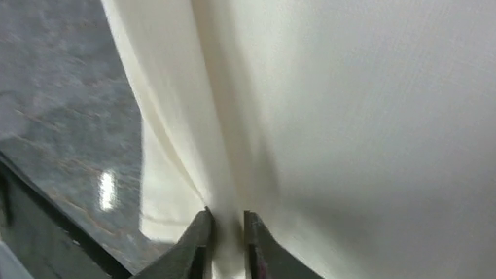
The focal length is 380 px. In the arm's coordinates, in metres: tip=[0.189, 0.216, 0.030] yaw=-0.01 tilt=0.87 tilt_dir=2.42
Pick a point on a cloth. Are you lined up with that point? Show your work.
Cloth: at (342, 87)
Where the gripper would land if lowered straight down: (242, 213)
Gap right in the image ≈ 0.033 m
Gap up in the image ≈ 0.052 m
Image right, in the arm's axes = (cos(yaw), sin(yaw)) = (cos(-0.01), sin(-0.01)) = (1.000, -0.010)
Image up, in the arm's axes = (-sin(yaw), cos(yaw)) = (0.010, 1.000)
Move = gap right × image right + gap up × image up = 0.033 × (1.000, -0.010) + 0.052 × (0.010, 1.000) = (0.034, 0.052) m
Goal = tip + move = (0.189, 0.216) + (0.034, 0.052) = (0.223, 0.268) m
Distance to move = √(0.034² + 0.052²) = 0.062 m
Lined up (within 0.02 m)? 0.062 ≥ 0.02, so no
